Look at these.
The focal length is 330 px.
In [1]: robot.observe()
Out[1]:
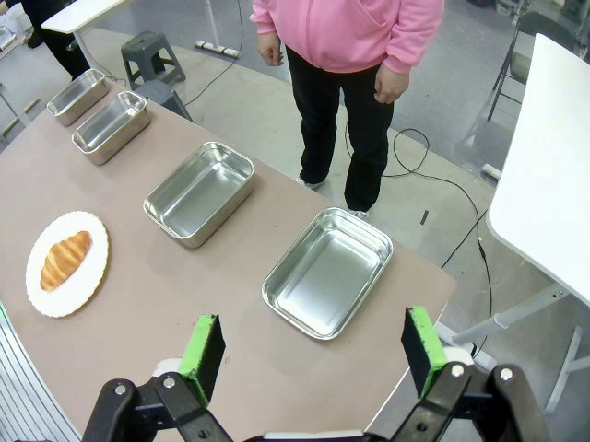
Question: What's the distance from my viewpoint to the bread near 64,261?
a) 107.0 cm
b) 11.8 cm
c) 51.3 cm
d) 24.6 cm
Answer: c

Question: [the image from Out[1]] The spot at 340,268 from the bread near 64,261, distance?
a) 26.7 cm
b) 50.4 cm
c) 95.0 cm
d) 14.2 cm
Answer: b

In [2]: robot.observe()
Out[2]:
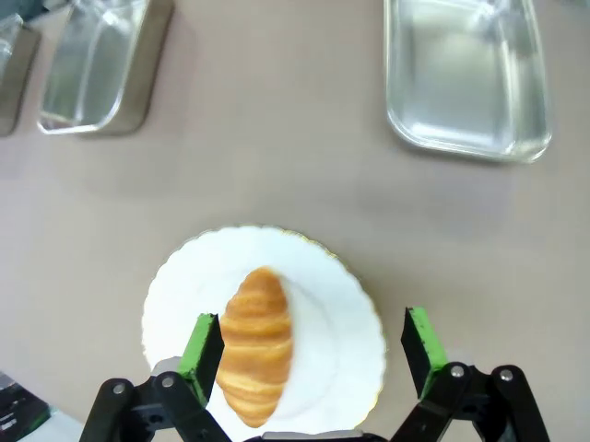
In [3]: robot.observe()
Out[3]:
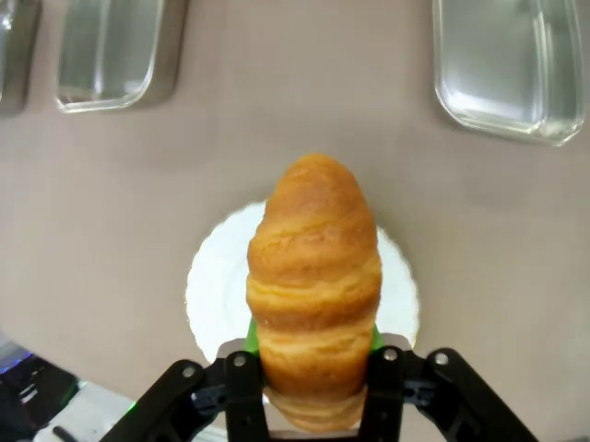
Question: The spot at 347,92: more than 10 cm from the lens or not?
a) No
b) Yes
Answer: b

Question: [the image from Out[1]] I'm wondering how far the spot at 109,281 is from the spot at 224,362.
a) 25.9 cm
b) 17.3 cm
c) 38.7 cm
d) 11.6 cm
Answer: a

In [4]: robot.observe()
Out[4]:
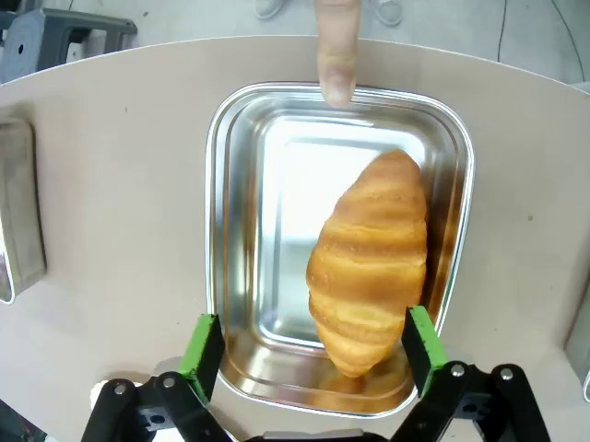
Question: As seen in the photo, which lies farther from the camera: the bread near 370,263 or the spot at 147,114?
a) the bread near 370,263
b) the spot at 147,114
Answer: b

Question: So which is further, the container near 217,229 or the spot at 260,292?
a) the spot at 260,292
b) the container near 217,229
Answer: a

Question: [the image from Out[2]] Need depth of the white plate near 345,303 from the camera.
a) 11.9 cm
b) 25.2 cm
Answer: b

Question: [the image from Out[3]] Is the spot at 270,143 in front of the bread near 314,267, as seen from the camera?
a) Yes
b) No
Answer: b

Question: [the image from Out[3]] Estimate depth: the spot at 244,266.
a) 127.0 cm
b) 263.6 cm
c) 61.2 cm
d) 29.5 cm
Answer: d

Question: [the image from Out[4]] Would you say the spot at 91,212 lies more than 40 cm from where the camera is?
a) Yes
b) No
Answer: b

